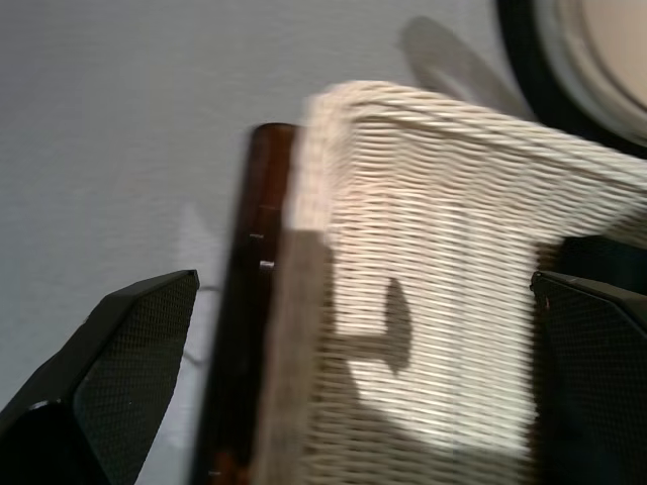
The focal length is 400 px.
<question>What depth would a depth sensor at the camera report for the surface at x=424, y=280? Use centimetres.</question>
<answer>23.5</answer>
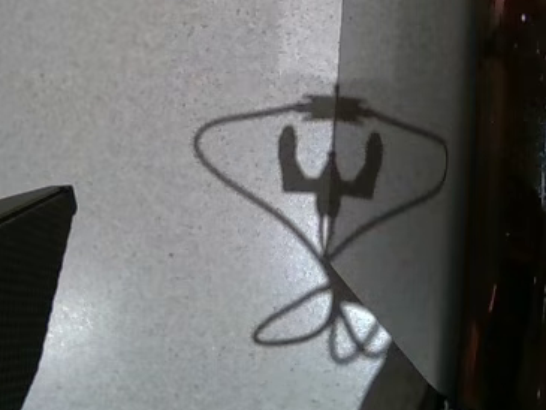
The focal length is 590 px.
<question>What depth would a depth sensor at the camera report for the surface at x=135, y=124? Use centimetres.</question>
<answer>57.1</answer>
